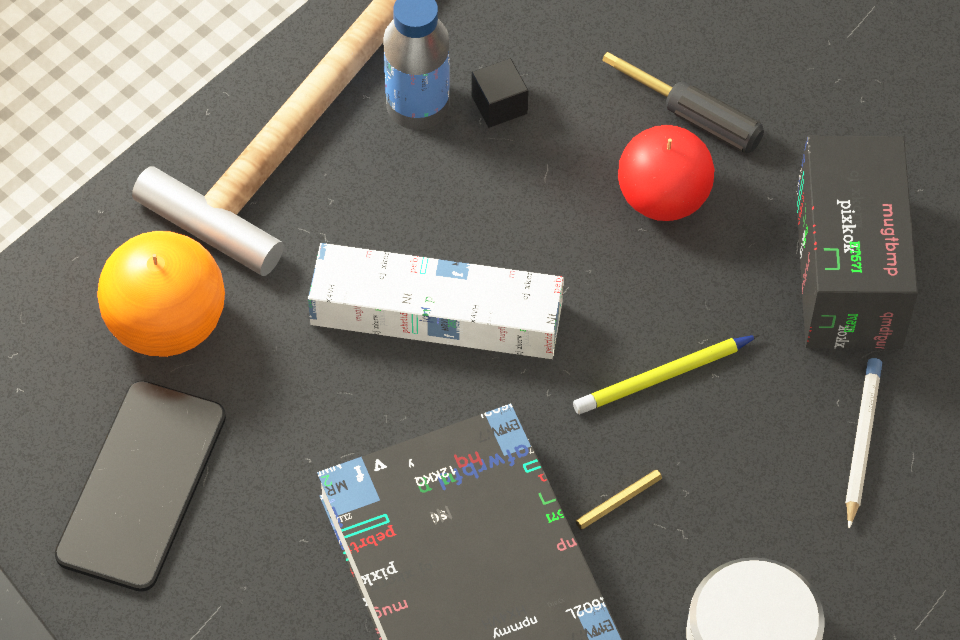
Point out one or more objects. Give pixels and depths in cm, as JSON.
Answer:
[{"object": "pencil", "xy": [863, 438], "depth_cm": 184.2}, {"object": "phone", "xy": [140, 486], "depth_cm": 182.2}]

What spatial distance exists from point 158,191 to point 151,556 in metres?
0.270

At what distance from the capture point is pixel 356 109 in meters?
1.984

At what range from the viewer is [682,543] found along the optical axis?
71.36 inches

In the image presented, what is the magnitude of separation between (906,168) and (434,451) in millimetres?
373

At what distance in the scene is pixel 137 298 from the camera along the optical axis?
182.1 cm

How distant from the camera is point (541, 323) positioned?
1.854 metres

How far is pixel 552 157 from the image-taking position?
1.964m

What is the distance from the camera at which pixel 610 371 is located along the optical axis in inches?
73.89

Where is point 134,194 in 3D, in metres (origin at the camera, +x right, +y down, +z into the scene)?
(-0.239, -0.087, 1.926)

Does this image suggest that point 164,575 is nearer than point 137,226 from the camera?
Yes

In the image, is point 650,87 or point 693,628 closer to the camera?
point 693,628

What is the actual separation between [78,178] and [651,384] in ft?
4.343

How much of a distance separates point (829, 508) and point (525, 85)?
0.373m

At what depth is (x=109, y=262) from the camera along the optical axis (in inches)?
72.60

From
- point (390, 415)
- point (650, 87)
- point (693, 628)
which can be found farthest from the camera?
point (650, 87)

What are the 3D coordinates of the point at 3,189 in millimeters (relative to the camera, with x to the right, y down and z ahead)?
(-520, -143, 3043)

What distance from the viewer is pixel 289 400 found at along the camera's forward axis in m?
1.864
